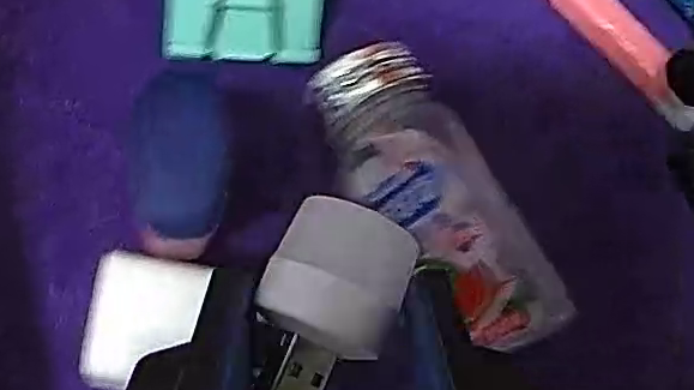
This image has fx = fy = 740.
To reach the blue-and-pink capsule, which way would the white USB lamp need to slide across the image, right or left?
A. left
B. right
A
does moving the teal binder clip to the white USB lamp mean bringing it closer to the camera or farther from the camera?
A. closer
B. farther
A
To get to the teal binder clip, what vertical direction in the photo does the blue-and-pink capsule need to move in?
A. up
B. down
A
Relative position in the image: is the white charger cube near (143, 316) right or left of the white USB lamp?
A. left
B. right
A
Relative to the photo, should the teal binder clip be pushed down or up so it arrives at the white USB lamp?
A. up
B. down
B
Compared with the white charger cube near (143, 316), is the teal binder clip down or up in the picture?
A. up
B. down
A
